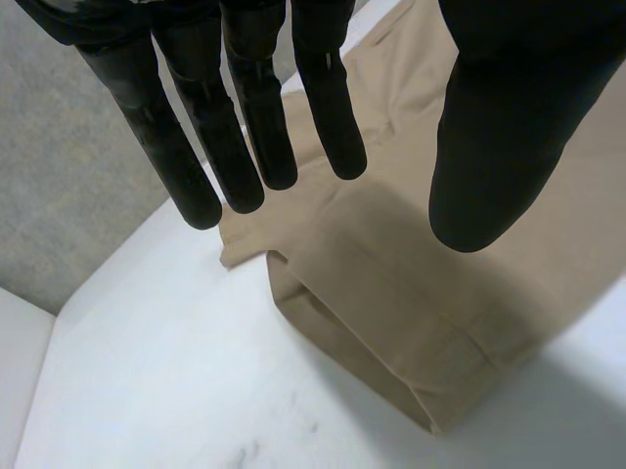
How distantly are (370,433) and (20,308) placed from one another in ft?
2.204

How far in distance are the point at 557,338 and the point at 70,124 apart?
2.289ft

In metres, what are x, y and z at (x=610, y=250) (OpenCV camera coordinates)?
(0.132, 0.006, 0.169)

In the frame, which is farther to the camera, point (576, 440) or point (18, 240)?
point (18, 240)

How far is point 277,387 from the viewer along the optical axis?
23.2 centimetres

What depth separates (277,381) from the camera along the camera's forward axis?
23.5cm

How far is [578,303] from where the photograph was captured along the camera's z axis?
0.533ft

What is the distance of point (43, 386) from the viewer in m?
0.479

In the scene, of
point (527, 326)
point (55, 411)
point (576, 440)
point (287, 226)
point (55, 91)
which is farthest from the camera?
point (55, 91)

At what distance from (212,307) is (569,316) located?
10.49 inches

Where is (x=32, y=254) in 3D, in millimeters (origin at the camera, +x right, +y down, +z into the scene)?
(-475, 28, 643)

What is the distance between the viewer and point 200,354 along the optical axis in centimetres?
30.3

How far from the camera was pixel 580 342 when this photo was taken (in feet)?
0.502

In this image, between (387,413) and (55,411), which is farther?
(55,411)

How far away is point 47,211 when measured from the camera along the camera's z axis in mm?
631

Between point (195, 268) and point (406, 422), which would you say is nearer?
point (406, 422)

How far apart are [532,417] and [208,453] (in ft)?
0.591

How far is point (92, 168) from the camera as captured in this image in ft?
2.095

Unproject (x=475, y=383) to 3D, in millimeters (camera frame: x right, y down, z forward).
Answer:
(68, 61, 160)

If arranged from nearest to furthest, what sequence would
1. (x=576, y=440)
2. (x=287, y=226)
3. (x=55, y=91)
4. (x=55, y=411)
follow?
(x=576, y=440)
(x=287, y=226)
(x=55, y=411)
(x=55, y=91)

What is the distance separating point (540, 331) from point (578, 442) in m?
0.042

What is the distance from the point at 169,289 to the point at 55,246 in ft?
1.227

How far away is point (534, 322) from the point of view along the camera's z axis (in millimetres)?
165
